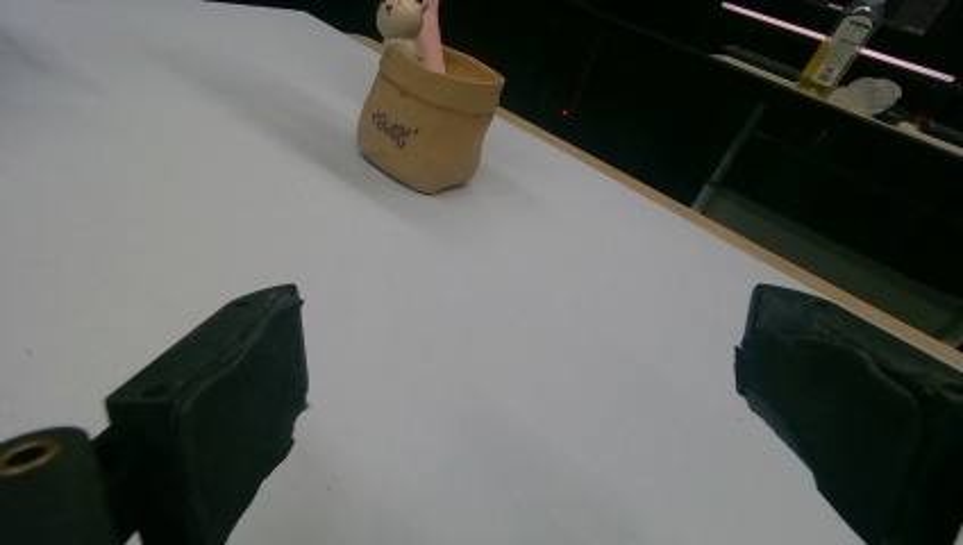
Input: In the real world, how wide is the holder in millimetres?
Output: ~76 mm
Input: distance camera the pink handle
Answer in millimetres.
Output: ~307 mm
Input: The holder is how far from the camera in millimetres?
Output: ~290 mm
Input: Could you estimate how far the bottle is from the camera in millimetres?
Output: ~1048 mm
